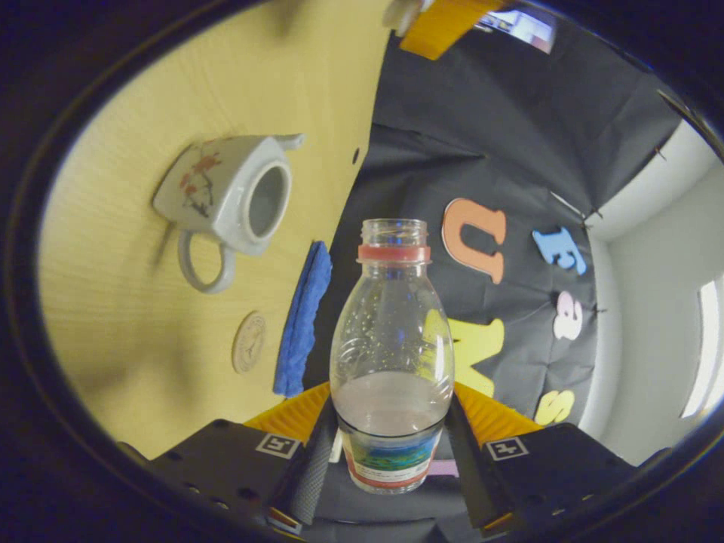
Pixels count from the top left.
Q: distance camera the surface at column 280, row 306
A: Depth: 41.3 cm.
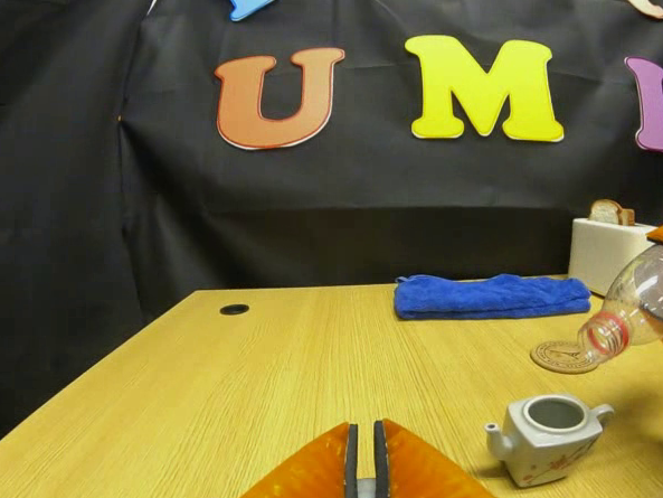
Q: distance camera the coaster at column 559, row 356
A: Depth: 34.6 cm.
